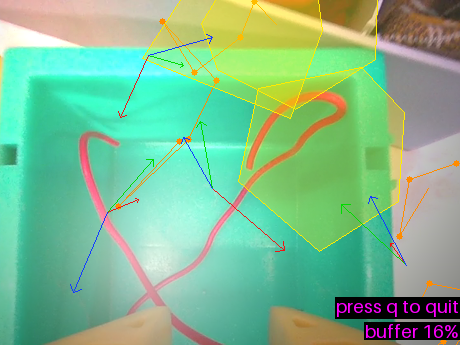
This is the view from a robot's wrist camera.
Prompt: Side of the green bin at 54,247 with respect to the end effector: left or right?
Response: Left

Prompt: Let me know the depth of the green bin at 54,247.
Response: Approx. 0.114m

